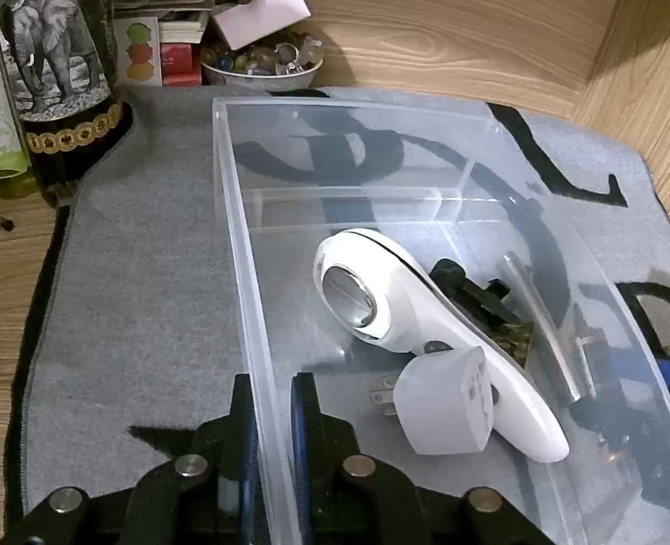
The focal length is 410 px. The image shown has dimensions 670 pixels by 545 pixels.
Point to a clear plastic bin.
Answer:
[239,252]

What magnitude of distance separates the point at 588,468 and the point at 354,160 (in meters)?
0.214

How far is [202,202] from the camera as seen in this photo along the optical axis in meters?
0.235

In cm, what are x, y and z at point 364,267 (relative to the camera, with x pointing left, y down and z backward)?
(-1.2, -0.2, -17.2)

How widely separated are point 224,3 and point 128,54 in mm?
88

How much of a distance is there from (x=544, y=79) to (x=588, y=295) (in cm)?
43.6

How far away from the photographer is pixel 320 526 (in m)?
0.065

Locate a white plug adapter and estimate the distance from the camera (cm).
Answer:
[447, 405], 13.5 cm

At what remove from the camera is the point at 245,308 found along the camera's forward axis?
10.9 cm

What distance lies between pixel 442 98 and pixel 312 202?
0.835 feet

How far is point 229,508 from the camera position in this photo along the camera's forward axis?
0.066 m

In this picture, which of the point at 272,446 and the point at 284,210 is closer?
the point at 272,446

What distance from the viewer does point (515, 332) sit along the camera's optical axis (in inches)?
7.76

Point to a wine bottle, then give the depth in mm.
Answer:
[50, 20], 135 mm

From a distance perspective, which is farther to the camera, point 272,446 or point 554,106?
point 554,106

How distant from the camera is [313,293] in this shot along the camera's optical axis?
0.688 feet

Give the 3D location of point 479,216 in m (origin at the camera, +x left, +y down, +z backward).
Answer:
(-0.091, -0.035, -0.242)

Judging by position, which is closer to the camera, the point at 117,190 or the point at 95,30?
the point at 95,30

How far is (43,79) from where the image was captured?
0.156m

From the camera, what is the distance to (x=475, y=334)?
0.169m
